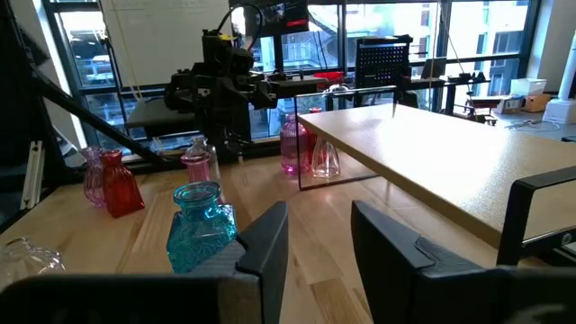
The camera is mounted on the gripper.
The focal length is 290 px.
fingertips to the blue vase under 90 mm? Write 1 for yes and 0 for no. 0
